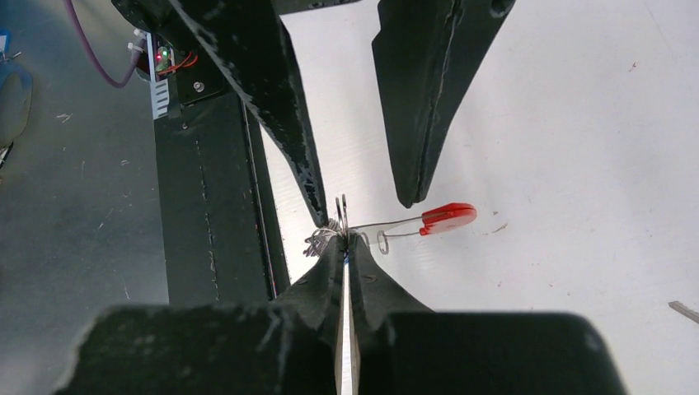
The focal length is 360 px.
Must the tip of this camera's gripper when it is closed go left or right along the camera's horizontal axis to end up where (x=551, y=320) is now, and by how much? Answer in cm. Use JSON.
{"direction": "right", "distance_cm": 2.0}

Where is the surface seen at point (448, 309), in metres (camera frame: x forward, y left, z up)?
(0.360, -0.100, -0.110)

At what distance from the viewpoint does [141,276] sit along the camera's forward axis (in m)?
0.448

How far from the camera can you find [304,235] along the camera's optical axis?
1.336 feet

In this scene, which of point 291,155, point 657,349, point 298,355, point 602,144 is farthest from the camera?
point 602,144

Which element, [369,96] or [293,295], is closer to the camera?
[293,295]

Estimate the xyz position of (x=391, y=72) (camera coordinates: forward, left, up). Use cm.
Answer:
(11.6, -1.3, 4.2)

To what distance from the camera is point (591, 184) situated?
0.352 metres

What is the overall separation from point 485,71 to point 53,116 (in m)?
0.616

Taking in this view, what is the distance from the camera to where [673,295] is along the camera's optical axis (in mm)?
320

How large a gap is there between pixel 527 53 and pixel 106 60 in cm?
58.3

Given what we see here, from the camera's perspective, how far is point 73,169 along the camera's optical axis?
19.91 inches

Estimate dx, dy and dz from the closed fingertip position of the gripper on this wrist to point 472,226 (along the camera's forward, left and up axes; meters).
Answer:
(0.219, -0.128, -0.009)

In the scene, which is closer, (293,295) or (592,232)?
(293,295)

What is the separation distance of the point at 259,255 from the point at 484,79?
326mm

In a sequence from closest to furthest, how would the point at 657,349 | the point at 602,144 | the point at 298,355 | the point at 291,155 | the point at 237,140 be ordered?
the point at 298,355
the point at 291,155
the point at 657,349
the point at 602,144
the point at 237,140

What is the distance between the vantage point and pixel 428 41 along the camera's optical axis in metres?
0.091

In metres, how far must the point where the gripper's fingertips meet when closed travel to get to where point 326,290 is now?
0.062

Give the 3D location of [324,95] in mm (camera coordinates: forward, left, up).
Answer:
(436, 32, 129)

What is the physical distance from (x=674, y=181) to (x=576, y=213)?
3.62 inches

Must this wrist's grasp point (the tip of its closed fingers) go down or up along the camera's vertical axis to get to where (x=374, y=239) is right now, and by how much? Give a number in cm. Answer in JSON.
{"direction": "down", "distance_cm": 2.3}

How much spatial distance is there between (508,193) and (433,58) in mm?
311

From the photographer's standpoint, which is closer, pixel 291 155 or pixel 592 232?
pixel 291 155

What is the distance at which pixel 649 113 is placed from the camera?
352 mm

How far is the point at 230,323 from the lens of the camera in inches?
1.27

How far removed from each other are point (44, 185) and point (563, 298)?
68.3cm

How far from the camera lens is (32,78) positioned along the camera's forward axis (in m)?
0.559
